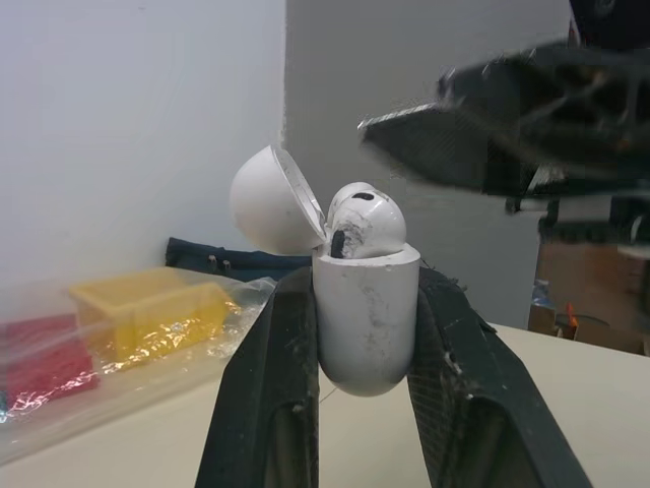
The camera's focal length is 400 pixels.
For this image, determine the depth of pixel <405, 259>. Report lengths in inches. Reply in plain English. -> It's roughly 2.8 inches from the lens.
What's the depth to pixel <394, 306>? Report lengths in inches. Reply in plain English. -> I'd estimate 2.8 inches.
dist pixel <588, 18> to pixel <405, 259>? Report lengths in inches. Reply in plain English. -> Roughly 4.1 inches.
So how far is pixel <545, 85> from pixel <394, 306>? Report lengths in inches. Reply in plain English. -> ~2.1 inches
